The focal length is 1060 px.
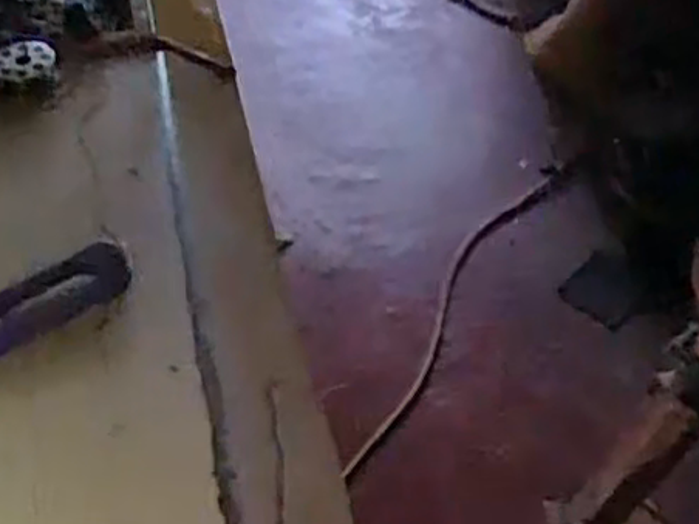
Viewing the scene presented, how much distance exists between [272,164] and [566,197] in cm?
41.9

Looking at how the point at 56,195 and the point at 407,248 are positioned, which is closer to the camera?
the point at 56,195

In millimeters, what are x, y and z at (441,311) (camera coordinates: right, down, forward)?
(116, 63, 1369)

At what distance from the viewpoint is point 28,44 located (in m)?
0.41

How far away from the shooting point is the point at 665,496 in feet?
2.96

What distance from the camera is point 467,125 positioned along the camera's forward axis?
159.2cm

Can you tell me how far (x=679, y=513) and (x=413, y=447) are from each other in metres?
0.39

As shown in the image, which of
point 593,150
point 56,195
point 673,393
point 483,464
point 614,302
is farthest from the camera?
point 593,150

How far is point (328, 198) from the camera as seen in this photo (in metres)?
1.48

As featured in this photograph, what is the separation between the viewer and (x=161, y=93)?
1.335 ft

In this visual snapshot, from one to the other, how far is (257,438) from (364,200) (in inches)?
46.27

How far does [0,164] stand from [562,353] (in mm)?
1058

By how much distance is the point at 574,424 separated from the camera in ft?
4.24

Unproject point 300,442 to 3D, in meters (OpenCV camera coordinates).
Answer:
(-0.015, 0.055, 0.321)

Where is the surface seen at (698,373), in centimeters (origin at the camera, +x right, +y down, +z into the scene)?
(24.9, 8.0, 78.9)

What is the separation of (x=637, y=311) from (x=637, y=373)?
93mm

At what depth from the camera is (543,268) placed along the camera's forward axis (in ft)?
4.70

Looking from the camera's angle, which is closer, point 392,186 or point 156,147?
point 156,147

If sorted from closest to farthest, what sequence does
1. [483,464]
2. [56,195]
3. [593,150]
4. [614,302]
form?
1. [56,195]
2. [483,464]
3. [614,302]
4. [593,150]

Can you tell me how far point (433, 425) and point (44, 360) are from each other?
0.99 meters

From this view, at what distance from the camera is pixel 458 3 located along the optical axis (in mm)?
1858

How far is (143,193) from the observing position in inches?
14.17

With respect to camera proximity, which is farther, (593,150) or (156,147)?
(593,150)
